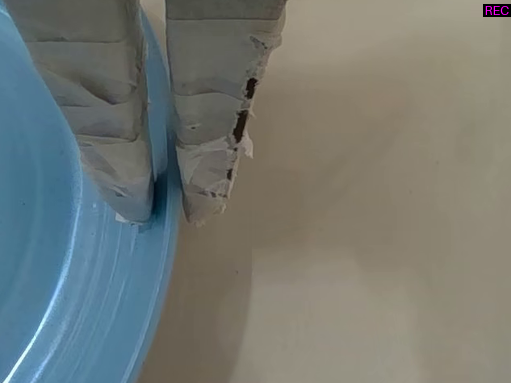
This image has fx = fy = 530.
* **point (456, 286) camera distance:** 13.1cm
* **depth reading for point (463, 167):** 14.5cm
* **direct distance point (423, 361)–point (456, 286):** 2.0cm
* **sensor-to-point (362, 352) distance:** 12.3cm
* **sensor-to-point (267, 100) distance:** 14.9cm
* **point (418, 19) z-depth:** 16.4cm
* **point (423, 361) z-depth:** 12.4cm
